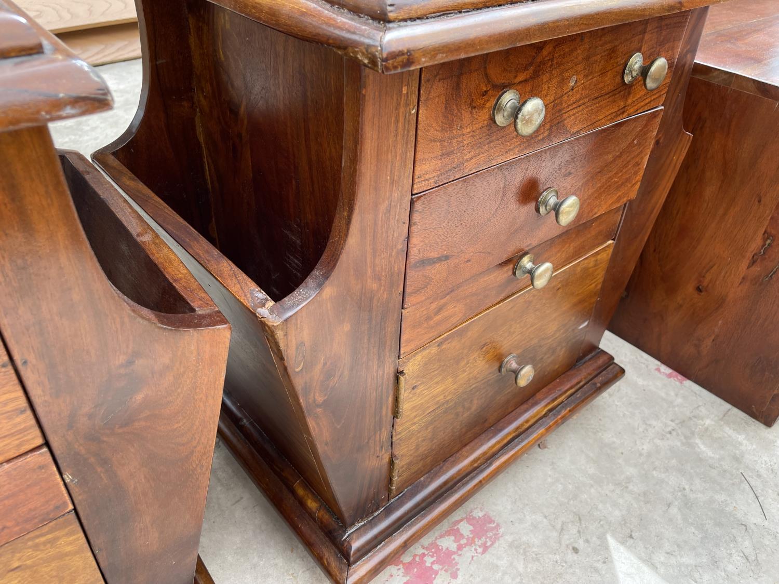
Q1. distance from the second drawer at [511, 205] to the worn brass hardware at [519, 112], in centimetres? Reply in plain English.
A1. The direct distance between the second drawer at [511, 205] and the worn brass hardware at [519, 112] works out to 11.0 cm.

Q2. Depth ordering question: the bottom drawer at [477, 358] in front of the worn brass hardware at [519, 112] relative to the camera? (Y/N)
A2. N

Q3. I need to know: is pixel [139, 476] nearer the camera than pixel [507, 410] is? (Y/N)
A3. Y

Q4. Which of these is closer to the viewer: pixel [510, 366] or the drawer front at [540, 76]? Reply in plain English.
A4. Of pixel [510, 366] and the drawer front at [540, 76], nearest the camera position is the drawer front at [540, 76].

